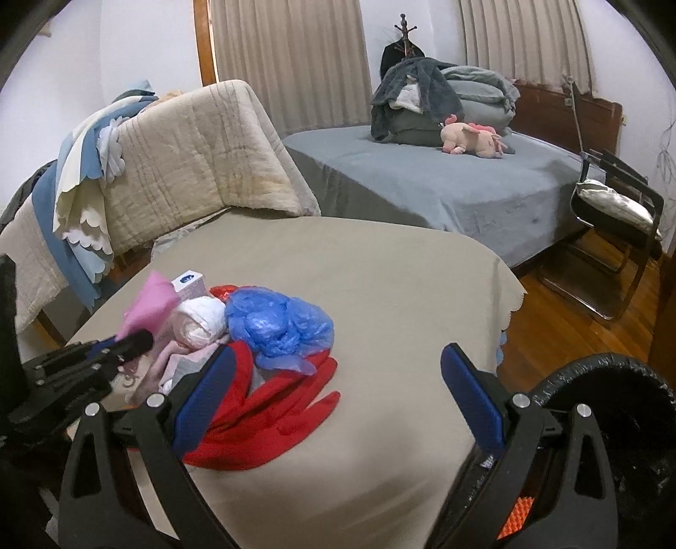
Input: Farther one, the spot at pixel (228, 208) or the spot at pixel (142, 177)? Reply in plain English.
Output: Probably the spot at pixel (228, 208).
Input: Of the spot at pixel (462, 226) and the spot at pixel (439, 276), which one is farther from the camera? Reply in plain English.
Output: Looks like the spot at pixel (462, 226).
Input: what's the real distance the spot at pixel (321, 271) to the spot at pixel (142, 177)
I need it in centimetres. Reply in plain English.
Output: Close to 42.1 centimetres.
Input: depth from camera for the spot at pixel (499, 328)
I need it in centimetres. Reply in plain English.
Output: I'd estimate 28.3 centimetres.
